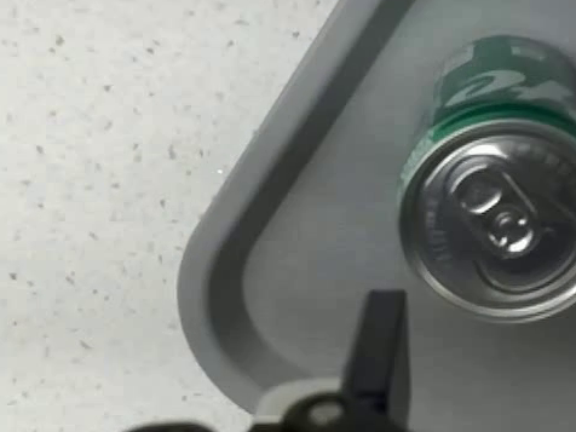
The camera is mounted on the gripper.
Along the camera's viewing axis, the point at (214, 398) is 361 mm out.
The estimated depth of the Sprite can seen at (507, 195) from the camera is 195 mm.
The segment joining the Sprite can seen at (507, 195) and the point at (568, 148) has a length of 17 mm.
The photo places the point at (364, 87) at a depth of 298 mm.
